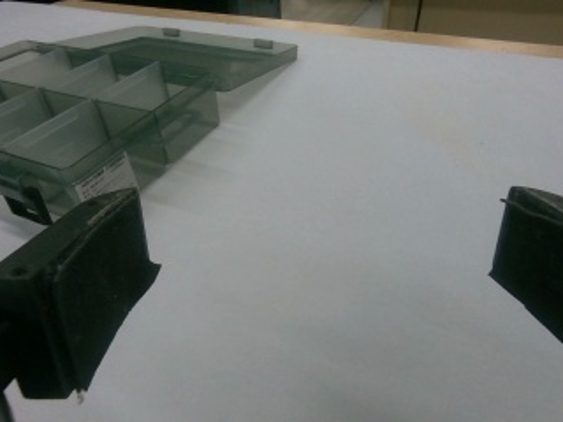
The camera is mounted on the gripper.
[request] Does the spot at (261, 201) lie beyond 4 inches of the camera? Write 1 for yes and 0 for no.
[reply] 1
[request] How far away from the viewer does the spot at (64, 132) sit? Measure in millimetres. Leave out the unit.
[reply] 224
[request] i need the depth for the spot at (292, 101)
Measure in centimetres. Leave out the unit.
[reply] 31.4
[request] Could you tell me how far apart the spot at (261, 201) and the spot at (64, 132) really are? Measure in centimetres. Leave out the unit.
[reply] 12.1
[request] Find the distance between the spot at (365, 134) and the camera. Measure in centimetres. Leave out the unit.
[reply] 26.9
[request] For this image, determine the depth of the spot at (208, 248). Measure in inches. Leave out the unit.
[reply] 7.8
